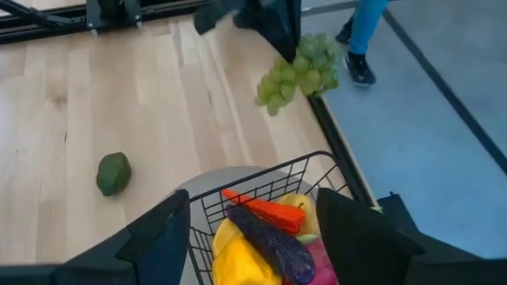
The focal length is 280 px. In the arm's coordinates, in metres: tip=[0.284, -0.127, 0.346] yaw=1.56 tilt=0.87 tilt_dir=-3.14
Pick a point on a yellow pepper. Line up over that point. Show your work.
Yellow pepper: pixel (247, 282)
Spot straight below the gripper: (238, 273)
Offset right in the image ≈ 0.010 m
Offset up in the image ≈ -0.010 m
Image right, in the arm's axes = (cos(yaw), sin(yaw)) = (cos(1.56), sin(1.56)) = (0.011, 1.000)
Image up, in the arm's axes = (-sin(yaw), cos(yaw)) = (-1.000, 0.011)
Move = offset right × image right + offset up × image up = 0.010 × (0.011, 1.000) + (-0.010) × (-1.000, 0.011) = (0.010, 0.010) m
New position = tip + move = (0.284, -0.127) + (0.010, 0.010) = (0.294, -0.117) m
Distance to move = √(0.010² + 0.010²) = 0.014 m
Lined up before moving (within 0.02 m)? 0.014 < 0.02, so yes
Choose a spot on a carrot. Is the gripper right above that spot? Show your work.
Carrot: pixel (286, 216)
Spot straight below the gripper: (238, 273)
Offset right in the image ≈ 0.064 m
Offset up in the image ≈ 0.072 m
Image right, in the arm's axes = (cos(yaw), sin(yaw)) = (cos(1.56), sin(1.56)) = (0.011, 1.000)
Image up, in the arm's axes = (-sin(yaw), cos(yaw)) = (-1.000, 0.011)
Move = offset right × image right + offset up × image up = 0.064 × (0.011, 1.000) + 0.072 × (-1.000, 0.011) = (-0.071, 0.065) m
New position = tip + move = (0.284, -0.127) + (-0.071, 0.065) = (0.213, -0.062) m
Distance to move = √((-0.071)² + 0.065²) = 0.096 m
Lined up (within 0.02 m)? 0.096 ≥ 0.02, so no
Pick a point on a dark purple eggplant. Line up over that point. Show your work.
Dark purple eggplant: pixel (284, 252)
Spot straight below the gripper: (238, 273)
Offset right in the image ≈ 0.050 m
Offset up in the image ≈ 0.020 m
Image right, in the arm's axes = (cos(yaw), sin(yaw)) = (cos(1.56), sin(1.56)) = (0.011, 1.000)
Image up, in the arm's axes = (-sin(yaw), cos(yaw)) = (-1.000, 0.011)
Move = offset right × image right + offset up × image up = 0.050 × (0.011, 1.000) + 0.020 × (-1.000, 0.011) = (-0.019, 0.050) m
New position = tip + move = (0.284, -0.127) + (-0.019, 0.050) = (0.265, -0.077) m
Distance to move = √((-0.019)² + 0.050²) = 0.053 m
Lined up before moving (within 0.02 m)? 0.053 ≥ 0.02, so no
